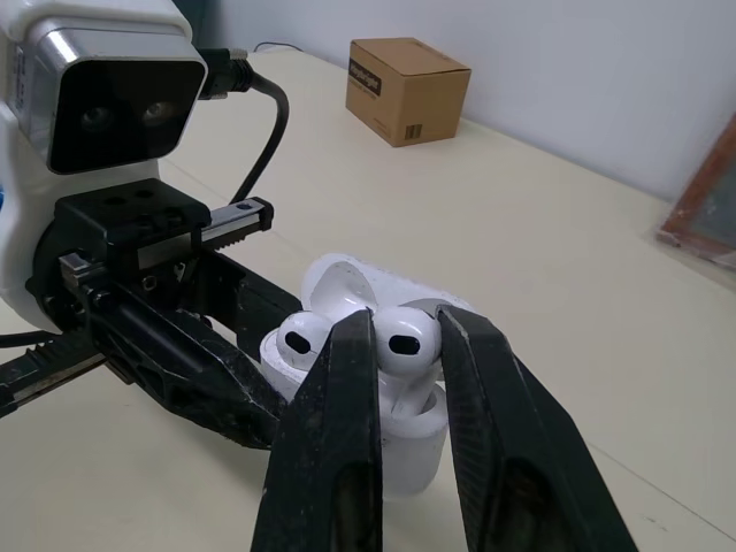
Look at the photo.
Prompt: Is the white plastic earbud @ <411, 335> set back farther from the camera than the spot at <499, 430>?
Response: yes

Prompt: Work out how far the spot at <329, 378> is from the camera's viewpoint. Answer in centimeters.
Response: 7.1 centimeters

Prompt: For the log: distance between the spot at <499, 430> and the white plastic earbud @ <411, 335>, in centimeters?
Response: 3.4 centimeters

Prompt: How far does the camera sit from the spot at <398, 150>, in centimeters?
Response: 60.6 centimeters

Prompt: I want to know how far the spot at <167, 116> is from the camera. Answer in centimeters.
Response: 13.9 centimeters

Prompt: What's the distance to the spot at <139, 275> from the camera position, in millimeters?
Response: 142 millimeters

